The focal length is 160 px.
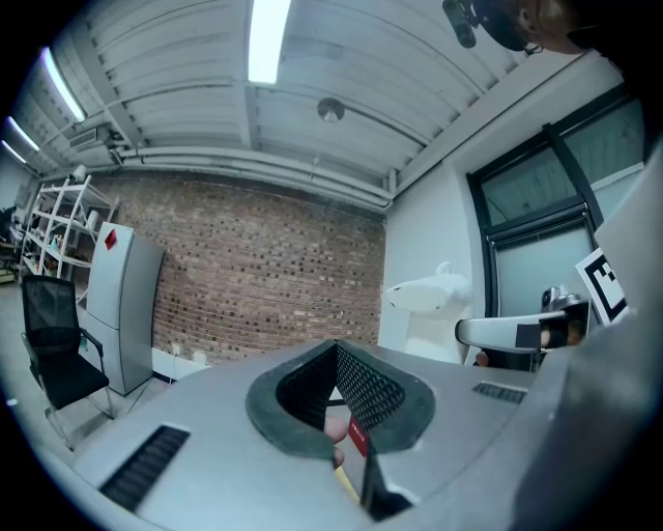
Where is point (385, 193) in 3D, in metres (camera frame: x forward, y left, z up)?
(1.626, -0.587, 0.780)

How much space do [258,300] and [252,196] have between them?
116.1 centimetres

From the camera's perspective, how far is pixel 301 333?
5.007ft

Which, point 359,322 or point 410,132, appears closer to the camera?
point 410,132

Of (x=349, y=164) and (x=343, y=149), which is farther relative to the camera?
(x=349, y=164)

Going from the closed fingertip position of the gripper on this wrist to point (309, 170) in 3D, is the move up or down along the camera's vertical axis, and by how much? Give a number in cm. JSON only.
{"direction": "up", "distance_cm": 97.9}

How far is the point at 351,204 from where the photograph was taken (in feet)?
6.502

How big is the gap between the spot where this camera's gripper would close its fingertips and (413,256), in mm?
1599

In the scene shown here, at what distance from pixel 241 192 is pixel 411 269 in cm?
205.0

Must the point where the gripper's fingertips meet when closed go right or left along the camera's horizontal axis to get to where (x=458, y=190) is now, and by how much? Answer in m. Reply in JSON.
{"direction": "right", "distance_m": 1.034}

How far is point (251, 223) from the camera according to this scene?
155.4cm

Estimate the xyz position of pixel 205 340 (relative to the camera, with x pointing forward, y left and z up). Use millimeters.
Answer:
(1208, 1278, -780)

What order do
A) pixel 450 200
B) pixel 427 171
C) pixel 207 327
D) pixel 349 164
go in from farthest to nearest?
pixel 349 164 > pixel 427 171 > pixel 207 327 > pixel 450 200

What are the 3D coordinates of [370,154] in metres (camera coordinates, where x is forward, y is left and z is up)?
(1.527, -0.412, 1.223)

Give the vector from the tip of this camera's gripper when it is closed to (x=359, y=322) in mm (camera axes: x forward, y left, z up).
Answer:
(1628, -298, -637)

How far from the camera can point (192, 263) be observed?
4.229ft

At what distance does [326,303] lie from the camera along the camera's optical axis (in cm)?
166.2

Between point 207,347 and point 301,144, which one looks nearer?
point 207,347

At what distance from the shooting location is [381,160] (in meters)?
1.589

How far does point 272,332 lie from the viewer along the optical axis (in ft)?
4.727

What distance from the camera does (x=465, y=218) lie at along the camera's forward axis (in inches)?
38.17

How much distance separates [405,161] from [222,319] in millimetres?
2612

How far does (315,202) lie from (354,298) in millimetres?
1235

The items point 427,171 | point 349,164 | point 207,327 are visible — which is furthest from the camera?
point 349,164

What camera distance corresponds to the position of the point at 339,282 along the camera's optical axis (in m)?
1.745

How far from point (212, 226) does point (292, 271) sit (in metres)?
1.008

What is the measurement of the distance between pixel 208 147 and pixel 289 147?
881mm
